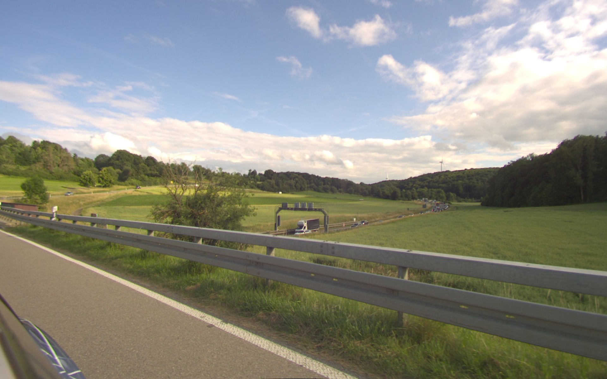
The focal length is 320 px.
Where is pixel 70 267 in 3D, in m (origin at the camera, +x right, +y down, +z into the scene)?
(-6.24, 2.08, 8.62)

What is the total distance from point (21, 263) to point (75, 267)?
2.35 meters

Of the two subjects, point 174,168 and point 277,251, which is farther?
point 277,251

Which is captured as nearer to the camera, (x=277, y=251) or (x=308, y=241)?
(x=277, y=251)

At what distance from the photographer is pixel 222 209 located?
2383cm

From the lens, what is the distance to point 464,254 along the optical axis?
36.5 meters

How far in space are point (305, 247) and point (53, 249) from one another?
37.0 meters

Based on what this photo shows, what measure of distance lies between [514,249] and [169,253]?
38.9 m

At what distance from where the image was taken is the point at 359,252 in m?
40.3

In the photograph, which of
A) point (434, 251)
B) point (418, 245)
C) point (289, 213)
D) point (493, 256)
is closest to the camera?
point (493, 256)

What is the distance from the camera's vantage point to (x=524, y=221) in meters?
75.5

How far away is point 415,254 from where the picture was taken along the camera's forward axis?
1492 inches

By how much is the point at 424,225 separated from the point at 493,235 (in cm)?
2519

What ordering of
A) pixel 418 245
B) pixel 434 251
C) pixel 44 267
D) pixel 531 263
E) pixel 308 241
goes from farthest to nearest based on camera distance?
pixel 308 241, pixel 418 245, pixel 434 251, pixel 531 263, pixel 44 267

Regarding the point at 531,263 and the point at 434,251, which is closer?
the point at 531,263

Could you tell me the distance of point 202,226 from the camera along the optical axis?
2300 cm

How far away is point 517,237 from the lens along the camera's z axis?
153ft

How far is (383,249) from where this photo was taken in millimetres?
42252

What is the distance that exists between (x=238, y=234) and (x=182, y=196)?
5654 mm

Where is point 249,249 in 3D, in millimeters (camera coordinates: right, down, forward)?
(-3416, 4094, 21787)

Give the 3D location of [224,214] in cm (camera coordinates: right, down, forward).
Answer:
(-477, 162, 2037)

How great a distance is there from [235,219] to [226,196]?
2528 mm

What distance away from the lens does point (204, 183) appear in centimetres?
2381
